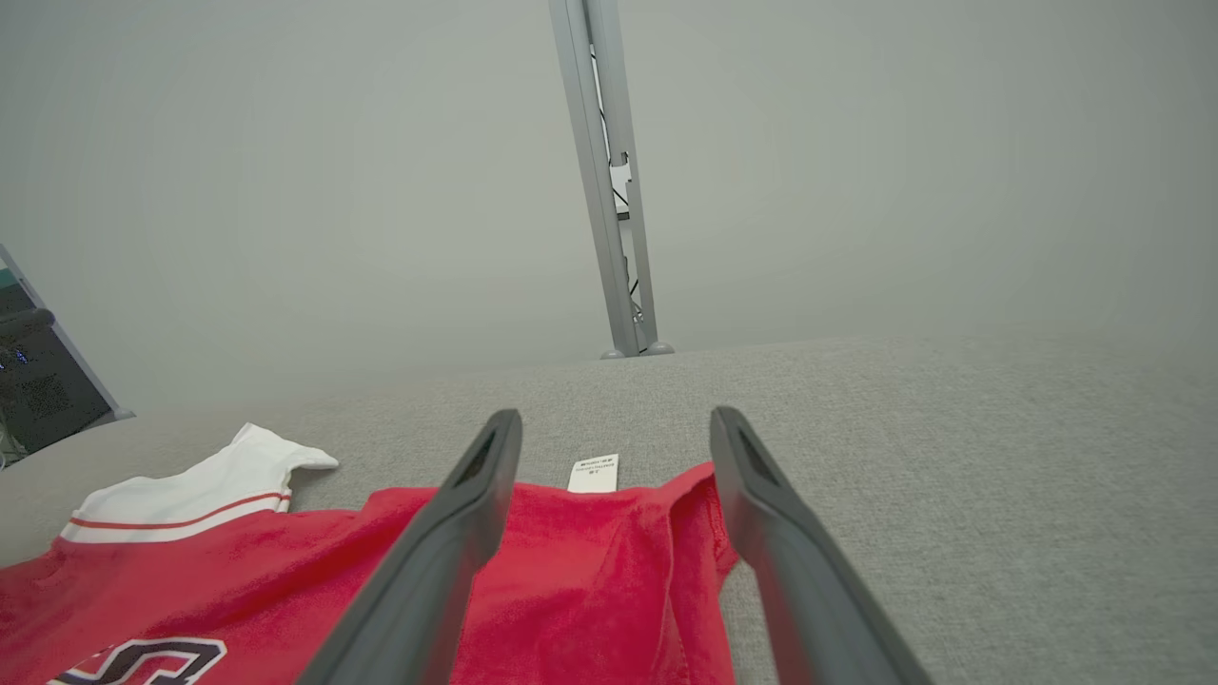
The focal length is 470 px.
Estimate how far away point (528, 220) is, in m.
0.632
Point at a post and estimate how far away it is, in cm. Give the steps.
Pixel: (605, 190)
Edge pixels: (583, 180), (639, 172)
Size in the image = sqrt((639 - 583)**2 + (180 - 172)**2) = 57 px
Actual size ~ 7.3 cm
Depth = focal length * actual size / size in the image = 470 * 7.3 / 57 = 60.2 cm
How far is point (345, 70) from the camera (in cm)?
56.4
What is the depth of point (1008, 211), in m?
0.555
